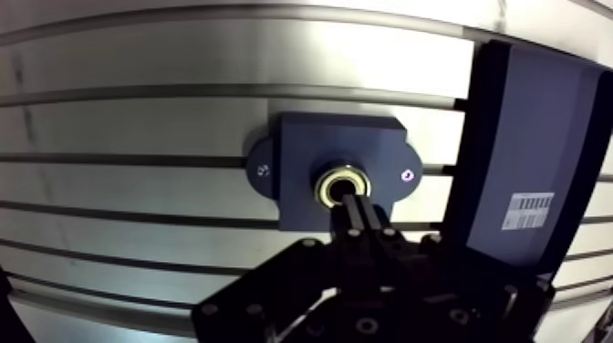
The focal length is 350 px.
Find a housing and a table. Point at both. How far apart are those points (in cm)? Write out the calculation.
Housing: pixel (300, 150), depth: about 20.4 cm
Table: pixel (137, 119), depth: about 21.9 cm
Gap in the image plane: about 11.3 cm
Depth gap = 21.9 - 20.4 = 1.5 cm
Straight-line distance = sqrt(gap in the image plane^2 + depth gap^2) = sqrt(11.3^2 + 1.5^2) = 11.4 cm
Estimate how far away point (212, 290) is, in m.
0.29
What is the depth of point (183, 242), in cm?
26.6
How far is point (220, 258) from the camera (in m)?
0.27
